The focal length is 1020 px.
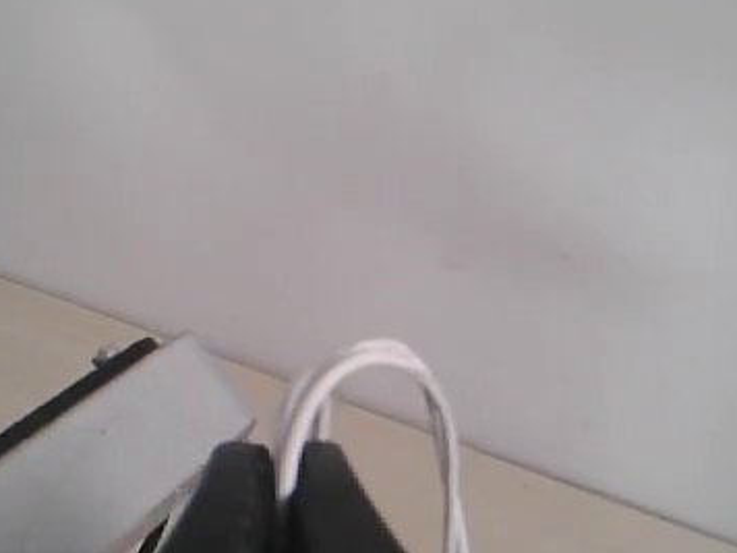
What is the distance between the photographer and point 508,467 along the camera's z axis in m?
0.636

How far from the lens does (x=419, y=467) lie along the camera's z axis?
2.082 feet

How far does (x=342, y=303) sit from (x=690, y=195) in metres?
0.238

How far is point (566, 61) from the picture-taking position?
500mm

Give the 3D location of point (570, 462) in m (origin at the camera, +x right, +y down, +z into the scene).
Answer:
(0.116, 0.108, 0.615)

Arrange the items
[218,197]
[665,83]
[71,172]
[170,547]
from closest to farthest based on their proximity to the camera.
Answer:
[170,547] → [665,83] → [218,197] → [71,172]

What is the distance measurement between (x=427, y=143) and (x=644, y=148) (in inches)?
4.68

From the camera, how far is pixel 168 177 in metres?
0.697

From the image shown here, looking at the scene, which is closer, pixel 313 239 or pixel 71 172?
pixel 313 239

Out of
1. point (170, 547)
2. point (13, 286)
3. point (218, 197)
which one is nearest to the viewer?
point (170, 547)

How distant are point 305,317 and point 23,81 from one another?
28.1 centimetres

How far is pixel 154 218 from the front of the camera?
0.726m

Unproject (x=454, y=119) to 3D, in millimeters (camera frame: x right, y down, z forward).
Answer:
(46, -84, 550)

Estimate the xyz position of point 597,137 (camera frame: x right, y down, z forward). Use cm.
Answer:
(11.1, -6.8, 51.1)

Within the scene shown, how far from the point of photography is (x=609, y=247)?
1.753 ft

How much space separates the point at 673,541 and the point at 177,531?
0.534 m

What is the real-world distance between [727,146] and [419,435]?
0.906 ft

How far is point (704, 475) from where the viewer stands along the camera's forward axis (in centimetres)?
56.8

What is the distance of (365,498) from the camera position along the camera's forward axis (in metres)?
0.102

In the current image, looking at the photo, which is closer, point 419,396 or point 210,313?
point 419,396

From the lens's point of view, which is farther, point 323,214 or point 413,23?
point 323,214

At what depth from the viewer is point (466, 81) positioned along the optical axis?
0.536 metres

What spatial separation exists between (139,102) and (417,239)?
221mm
